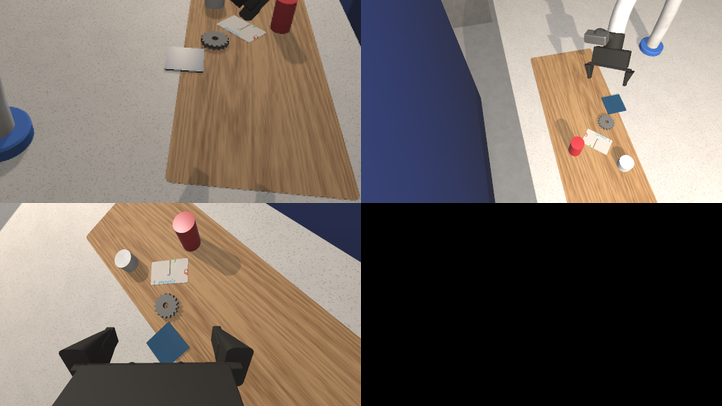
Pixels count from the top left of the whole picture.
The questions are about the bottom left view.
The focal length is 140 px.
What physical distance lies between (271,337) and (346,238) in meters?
0.477

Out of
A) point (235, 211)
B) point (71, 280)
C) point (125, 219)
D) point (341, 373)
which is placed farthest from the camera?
point (71, 280)

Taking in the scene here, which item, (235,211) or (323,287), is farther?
(235,211)

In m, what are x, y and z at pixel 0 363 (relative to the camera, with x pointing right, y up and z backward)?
(-0.542, -0.175, -0.435)

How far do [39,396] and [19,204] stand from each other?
66.3 cm

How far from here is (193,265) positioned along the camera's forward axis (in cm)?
29.9

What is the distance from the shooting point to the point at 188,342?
0.280 metres

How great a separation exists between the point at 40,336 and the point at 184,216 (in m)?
0.491

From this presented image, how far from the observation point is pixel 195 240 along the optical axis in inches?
10.85

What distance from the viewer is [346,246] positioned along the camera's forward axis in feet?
1.469

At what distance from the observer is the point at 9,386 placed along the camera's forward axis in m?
0.410

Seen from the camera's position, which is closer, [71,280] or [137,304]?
[137,304]

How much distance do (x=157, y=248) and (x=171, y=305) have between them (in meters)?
0.141

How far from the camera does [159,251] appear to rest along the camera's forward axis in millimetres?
328

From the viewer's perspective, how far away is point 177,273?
30.7cm

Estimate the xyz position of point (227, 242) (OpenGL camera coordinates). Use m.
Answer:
(0.094, 0.124, -0.285)

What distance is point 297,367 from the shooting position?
0.224m
